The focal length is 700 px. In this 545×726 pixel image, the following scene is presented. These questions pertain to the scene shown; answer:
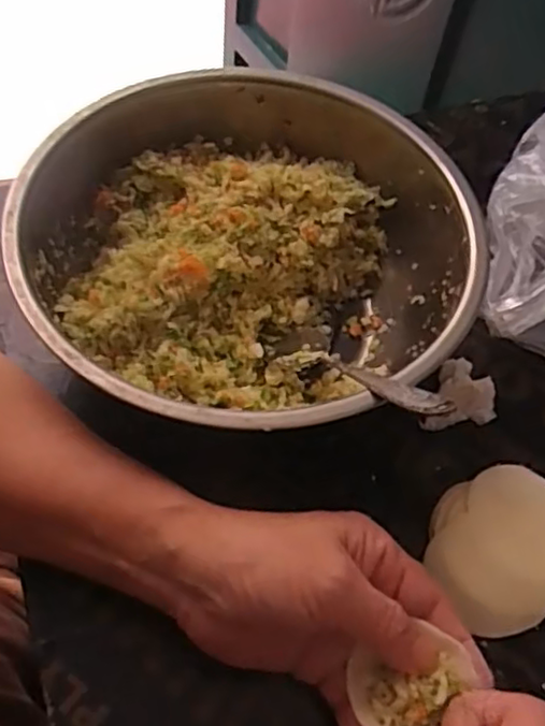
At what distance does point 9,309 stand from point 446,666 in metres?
0.313

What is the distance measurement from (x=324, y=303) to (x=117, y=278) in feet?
0.427

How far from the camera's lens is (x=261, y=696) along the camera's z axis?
320 mm

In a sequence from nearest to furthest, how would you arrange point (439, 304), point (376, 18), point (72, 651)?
1. point (72, 651)
2. point (439, 304)
3. point (376, 18)

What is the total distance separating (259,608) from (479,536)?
135 millimetres

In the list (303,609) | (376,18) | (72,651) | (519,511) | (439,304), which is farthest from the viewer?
(376,18)

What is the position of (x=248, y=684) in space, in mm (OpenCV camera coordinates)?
(-11, 148, 323)

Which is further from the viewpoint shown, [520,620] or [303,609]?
[520,620]

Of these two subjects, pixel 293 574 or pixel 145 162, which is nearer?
pixel 293 574

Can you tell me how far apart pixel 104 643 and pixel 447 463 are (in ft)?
0.668

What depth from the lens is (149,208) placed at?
426 millimetres

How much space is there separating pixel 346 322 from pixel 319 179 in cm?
9.0

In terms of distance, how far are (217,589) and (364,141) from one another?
296 mm

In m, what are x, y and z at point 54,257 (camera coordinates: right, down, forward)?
(-0.123, -0.060, 0.392)

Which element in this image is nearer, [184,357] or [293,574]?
[293,574]

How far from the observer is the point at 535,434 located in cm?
40.9

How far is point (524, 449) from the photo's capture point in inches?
15.80

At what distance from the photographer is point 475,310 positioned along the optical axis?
0.346 meters

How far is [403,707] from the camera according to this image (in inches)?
11.43

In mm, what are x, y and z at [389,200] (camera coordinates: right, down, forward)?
(75, -104, 445)

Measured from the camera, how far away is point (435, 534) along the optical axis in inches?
14.13

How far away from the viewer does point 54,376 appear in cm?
40.8

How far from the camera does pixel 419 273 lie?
1.401 feet
